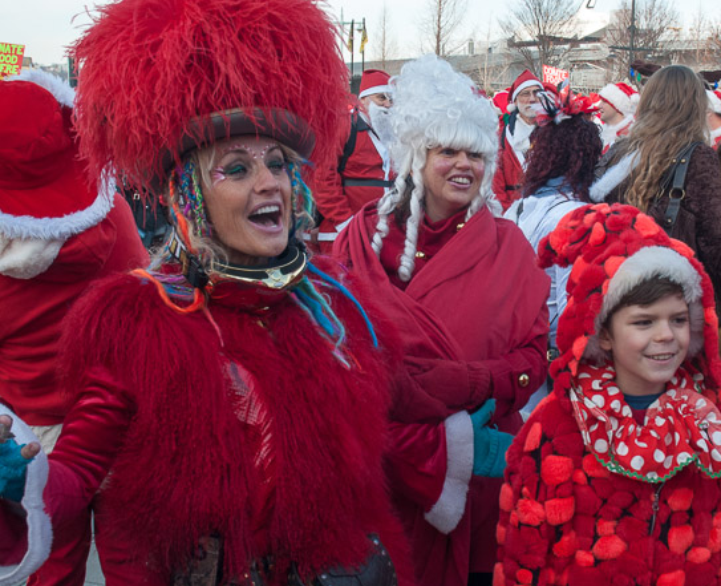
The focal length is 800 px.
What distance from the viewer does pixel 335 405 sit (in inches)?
73.7

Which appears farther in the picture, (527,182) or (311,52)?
(527,182)

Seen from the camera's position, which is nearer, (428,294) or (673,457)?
(673,457)

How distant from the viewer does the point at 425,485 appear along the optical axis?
7.67 ft

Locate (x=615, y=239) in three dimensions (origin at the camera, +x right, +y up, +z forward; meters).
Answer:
(0.72, 0.15, 2.24)

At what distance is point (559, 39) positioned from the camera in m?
34.0

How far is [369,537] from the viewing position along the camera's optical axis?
6.34ft

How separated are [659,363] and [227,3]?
1.46 m

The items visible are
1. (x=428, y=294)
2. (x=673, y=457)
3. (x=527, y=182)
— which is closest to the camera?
(x=673, y=457)

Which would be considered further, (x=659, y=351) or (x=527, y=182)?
(x=527, y=182)

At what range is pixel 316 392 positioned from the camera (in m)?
1.85

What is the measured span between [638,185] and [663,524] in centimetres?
183

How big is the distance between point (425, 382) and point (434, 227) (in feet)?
2.41

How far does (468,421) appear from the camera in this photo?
238cm

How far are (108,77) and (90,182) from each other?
383 millimetres

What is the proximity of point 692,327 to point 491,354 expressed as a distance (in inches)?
25.2

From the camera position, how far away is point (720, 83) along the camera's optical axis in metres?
14.5

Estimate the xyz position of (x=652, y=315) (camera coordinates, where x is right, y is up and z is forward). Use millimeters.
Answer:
(809, -62, 2207)

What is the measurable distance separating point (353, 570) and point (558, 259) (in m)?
1.09

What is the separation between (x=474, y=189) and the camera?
9.50ft

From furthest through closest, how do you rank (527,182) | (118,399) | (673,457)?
(527,182) → (673,457) → (118,399)

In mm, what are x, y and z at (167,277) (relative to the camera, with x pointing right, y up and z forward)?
(-439, 37, 1849)

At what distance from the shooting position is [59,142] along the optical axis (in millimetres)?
2838
